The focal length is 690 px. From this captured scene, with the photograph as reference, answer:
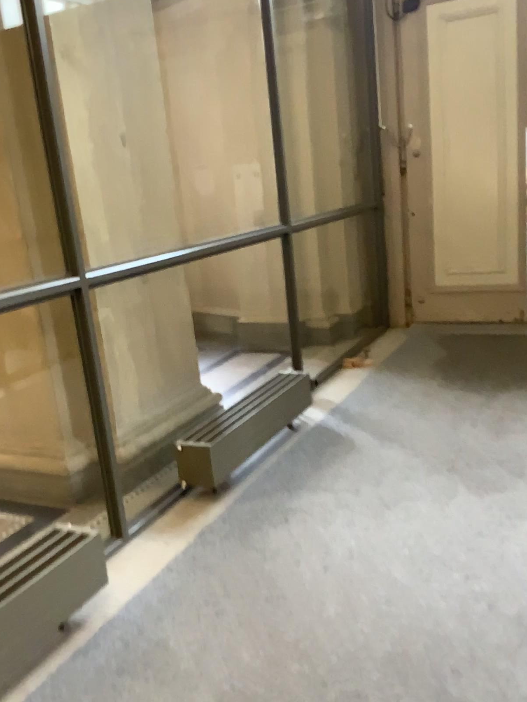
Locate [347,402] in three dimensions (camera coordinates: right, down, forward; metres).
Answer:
(0.55, 0.33, 4.50)

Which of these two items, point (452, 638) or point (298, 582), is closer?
point (452, 638)

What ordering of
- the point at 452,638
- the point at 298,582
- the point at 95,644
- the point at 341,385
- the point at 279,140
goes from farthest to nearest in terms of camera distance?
the point at 341,385 → the point at 279,140 → the point at 298,582 → the point at 95,644 → the point at 452,638

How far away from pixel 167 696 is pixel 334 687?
49 centimetres

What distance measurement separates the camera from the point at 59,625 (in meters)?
2.33

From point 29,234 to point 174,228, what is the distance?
3.13 ft

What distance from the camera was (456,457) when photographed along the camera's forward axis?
3487 millimetres

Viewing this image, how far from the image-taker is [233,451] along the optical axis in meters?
3.37

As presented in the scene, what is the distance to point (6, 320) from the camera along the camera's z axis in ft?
11.1

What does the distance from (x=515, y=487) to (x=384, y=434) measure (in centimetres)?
91

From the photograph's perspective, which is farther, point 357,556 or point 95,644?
point 357,556

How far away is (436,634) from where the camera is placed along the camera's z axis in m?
2.18

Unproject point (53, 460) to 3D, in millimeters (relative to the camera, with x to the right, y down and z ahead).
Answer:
(-1074, 562, 3520)

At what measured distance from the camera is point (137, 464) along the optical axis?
3594 millimetres

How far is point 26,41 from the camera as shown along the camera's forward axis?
309 cm

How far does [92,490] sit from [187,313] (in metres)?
1.25

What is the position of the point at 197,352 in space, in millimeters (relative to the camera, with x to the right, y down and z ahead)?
(-461, 14, 4814)

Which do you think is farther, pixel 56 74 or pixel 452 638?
pixel 56 74

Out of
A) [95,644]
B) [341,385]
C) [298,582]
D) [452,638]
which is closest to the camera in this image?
[452,638]

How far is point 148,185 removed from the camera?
12.3 ft

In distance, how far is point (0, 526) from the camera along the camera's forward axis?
3357 millimetres

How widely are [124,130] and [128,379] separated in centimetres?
128

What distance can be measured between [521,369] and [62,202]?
11.1 ft
